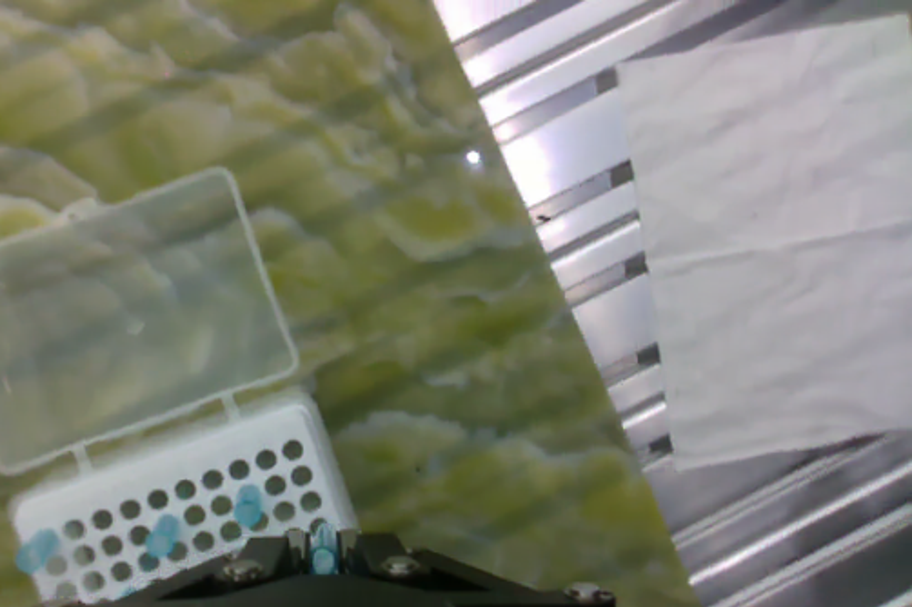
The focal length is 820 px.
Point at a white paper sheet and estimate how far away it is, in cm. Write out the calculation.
Position in the image: (771, 119)
Endpoints: (763, 38), (821, 444)
Span in the image = √((821 - 763)² + (444 - 38)²) = 410 px
True span ≈ 18.5 cm
Depth = focal length · true span / span in the image = 820 · 18.5 / 410 = 37.0 cm
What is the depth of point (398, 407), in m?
0.362
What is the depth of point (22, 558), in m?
0.292
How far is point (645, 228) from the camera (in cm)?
36.6
